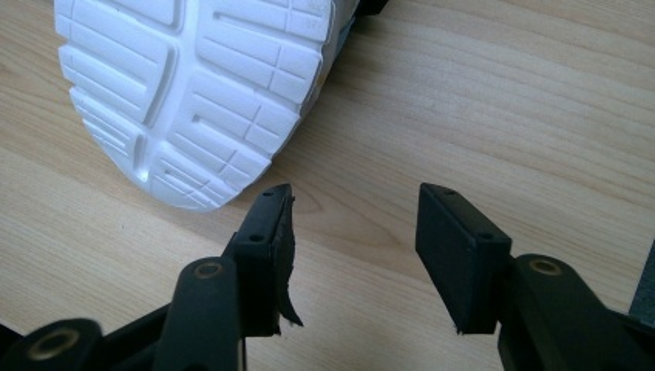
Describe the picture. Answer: A black two-jawed gripper is over a light wood-grain surface, with a shoe showing its white sole at the upper left.
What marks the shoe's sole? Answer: It has a raised tread of blocks separated by grooves.
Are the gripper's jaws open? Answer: Yes, they're apart.
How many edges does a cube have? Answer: Twelve edges.
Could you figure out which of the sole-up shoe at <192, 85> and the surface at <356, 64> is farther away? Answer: The surface at <356, 64>
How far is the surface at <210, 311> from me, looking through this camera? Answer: Approx. 2.3 inches
